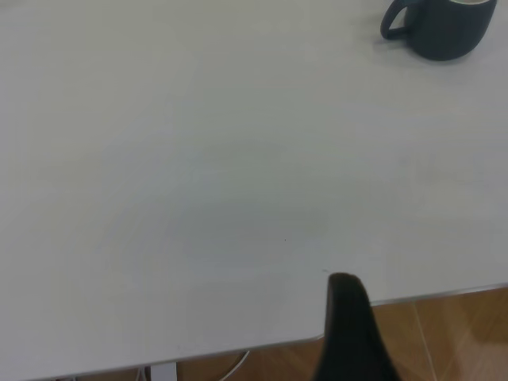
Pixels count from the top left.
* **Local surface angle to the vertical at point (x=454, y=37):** 1°
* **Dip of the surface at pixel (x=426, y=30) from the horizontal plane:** 88°
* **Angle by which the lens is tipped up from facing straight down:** 26°
